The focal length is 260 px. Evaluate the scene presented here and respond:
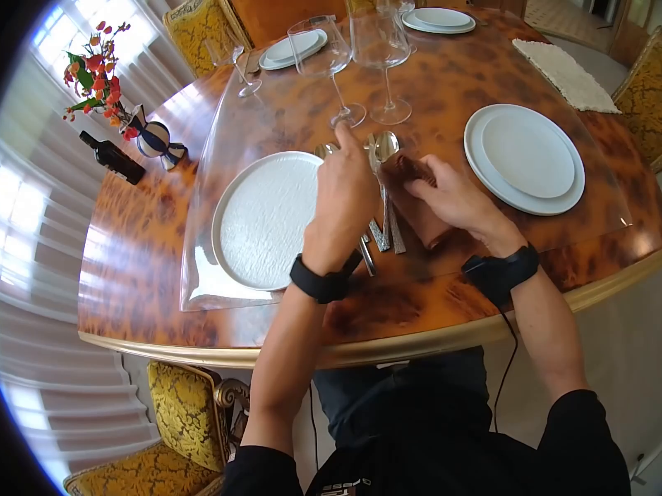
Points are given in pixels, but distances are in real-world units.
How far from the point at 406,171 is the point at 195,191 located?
0.48 meters

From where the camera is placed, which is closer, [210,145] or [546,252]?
[546,252]

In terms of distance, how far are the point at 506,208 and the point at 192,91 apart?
2.41 meters

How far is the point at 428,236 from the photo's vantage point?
281mm

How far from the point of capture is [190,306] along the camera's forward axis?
427 millimetres

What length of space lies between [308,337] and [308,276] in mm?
65

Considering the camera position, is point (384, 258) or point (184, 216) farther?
point (184, 216)

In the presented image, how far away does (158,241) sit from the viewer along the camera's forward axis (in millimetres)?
516

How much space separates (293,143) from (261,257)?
0.24m

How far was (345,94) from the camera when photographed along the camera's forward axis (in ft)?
1.53

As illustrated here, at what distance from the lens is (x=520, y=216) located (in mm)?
294

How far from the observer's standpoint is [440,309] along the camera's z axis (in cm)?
30.1

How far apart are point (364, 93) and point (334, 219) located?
368 millimetres

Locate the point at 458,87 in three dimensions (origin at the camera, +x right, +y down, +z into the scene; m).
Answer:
(0.252, -0.335, 0.399)

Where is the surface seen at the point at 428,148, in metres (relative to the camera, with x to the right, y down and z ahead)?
(0.157, -0.166, 0.375)

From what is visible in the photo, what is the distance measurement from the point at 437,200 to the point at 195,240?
1.507ft

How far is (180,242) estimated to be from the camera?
488 millimetres

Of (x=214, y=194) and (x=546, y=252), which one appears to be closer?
(x=546, y=252)

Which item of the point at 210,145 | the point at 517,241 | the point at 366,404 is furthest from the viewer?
the point at 210,145

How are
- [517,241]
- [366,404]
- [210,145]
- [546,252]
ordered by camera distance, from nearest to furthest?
1. [517,241]
2. [546,252]
3. [366,404]
4. [210,145]

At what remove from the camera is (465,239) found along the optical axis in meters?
0.31

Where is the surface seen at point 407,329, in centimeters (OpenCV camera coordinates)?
(9.8, 10.7, 30.9)

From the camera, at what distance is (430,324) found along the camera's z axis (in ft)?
0.99
